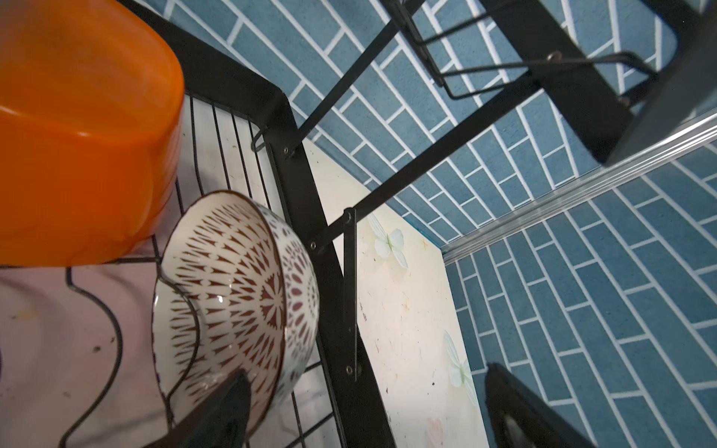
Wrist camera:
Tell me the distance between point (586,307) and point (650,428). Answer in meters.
roughly 0.158 m
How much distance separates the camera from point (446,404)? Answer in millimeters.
roughly 355 mm
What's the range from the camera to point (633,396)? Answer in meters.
roughly 0.352 m
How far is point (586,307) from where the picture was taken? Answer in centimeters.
roughly 42.9 cm
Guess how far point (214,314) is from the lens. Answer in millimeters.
roughly 168 mm
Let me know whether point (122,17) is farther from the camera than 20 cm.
no
